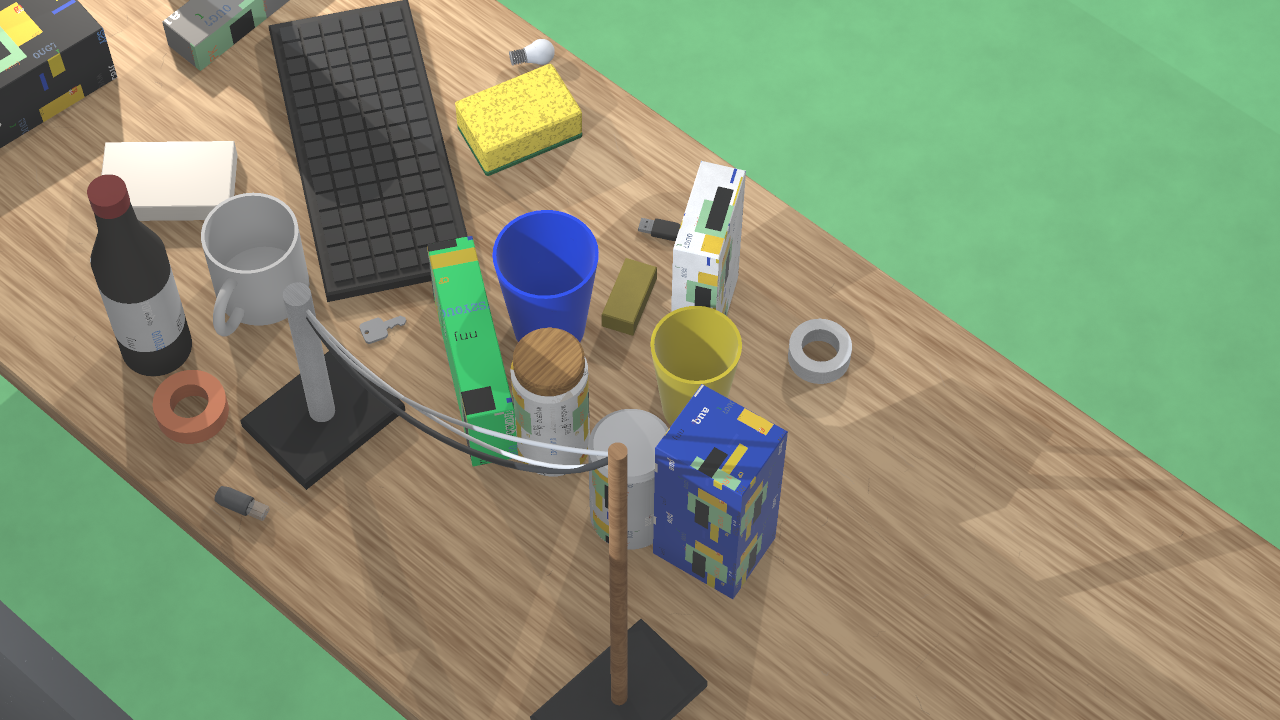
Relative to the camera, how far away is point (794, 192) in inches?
114.63

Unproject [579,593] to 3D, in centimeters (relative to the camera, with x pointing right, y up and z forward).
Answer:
(-4.8, -18.7, 194.4)

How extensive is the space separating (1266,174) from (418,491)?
4.482 ft

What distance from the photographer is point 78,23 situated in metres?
2.145

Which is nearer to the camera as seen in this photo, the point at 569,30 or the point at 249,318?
the point at 249,318

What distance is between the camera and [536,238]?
2.017 metres

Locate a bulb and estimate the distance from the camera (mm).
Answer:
(533, 53), 2198 mm

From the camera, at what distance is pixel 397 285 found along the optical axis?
2.086m

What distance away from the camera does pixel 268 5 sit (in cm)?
222.9

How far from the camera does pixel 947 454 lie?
2.011 m

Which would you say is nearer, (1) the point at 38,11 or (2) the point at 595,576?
(2) the point at 595,576

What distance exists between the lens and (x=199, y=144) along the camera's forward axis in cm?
214.0

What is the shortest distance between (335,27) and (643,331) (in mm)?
421

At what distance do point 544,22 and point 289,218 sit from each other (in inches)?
41.68

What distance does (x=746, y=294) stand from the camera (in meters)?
2.090

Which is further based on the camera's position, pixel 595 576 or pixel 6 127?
pixel 6 127

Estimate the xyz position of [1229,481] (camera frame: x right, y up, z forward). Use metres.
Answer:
(0.659, -0.136, 2.714)

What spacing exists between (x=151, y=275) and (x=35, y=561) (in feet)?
2.716
